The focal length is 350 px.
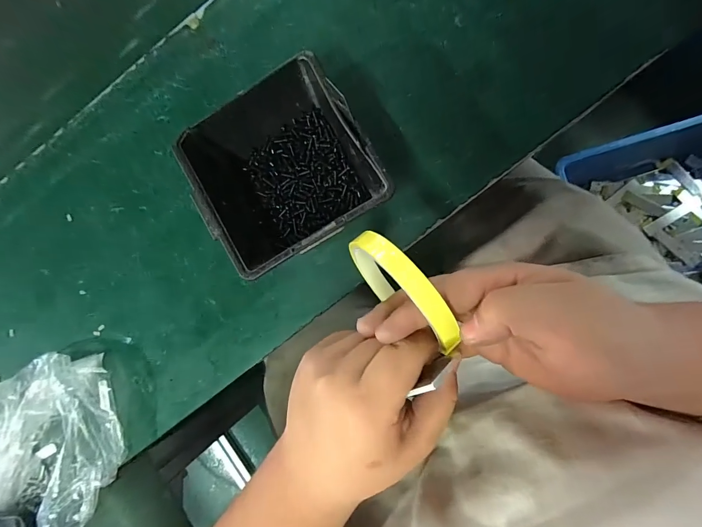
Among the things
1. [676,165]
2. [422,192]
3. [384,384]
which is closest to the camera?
[384,384]

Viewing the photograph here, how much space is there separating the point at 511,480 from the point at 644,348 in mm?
102

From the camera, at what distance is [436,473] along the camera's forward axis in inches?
9.13

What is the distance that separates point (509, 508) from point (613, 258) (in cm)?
26.7

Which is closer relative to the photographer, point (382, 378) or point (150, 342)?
point (382, 378)

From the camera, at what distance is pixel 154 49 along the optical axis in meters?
0.326

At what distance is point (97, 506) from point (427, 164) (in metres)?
0.383

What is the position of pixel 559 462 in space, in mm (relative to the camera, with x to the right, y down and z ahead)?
(113, 108, 192)

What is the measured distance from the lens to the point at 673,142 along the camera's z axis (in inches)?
34.56

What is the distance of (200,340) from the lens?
30.2 cm

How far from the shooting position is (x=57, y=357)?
30.3 centimetres

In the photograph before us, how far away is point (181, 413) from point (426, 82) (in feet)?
1.138

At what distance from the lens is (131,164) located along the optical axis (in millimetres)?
318

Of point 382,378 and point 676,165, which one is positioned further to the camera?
point 676,165

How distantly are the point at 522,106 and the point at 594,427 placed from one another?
0.762 ft

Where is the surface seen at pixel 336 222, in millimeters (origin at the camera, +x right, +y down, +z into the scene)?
(-9, -27, 229)

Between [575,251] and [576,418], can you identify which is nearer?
[576,418]

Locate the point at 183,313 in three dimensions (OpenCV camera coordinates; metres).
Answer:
(-0.145, 0.043, 0.307)

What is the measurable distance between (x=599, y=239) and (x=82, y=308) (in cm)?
50.0

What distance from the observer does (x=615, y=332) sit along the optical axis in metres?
0.167

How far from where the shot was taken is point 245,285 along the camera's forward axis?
11.89 inches

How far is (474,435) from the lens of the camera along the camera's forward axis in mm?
235

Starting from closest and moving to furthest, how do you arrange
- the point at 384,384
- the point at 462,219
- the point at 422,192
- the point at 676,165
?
the point at 384,384 < the point at 422,192 < the point at 462,219 < the point at 676,165
